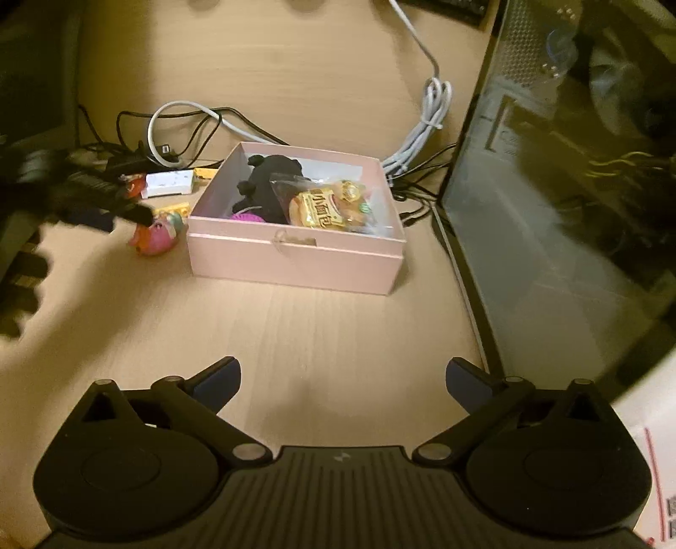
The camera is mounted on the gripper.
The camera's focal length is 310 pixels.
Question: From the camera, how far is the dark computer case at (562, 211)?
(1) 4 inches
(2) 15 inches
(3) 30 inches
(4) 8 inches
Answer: 4

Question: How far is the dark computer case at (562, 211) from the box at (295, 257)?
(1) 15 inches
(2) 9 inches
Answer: 2

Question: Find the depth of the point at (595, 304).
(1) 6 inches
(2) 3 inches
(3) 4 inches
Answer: 1

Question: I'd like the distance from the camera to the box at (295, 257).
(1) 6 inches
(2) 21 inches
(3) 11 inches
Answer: 3

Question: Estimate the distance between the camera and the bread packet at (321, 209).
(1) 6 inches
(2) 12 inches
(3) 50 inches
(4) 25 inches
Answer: 2

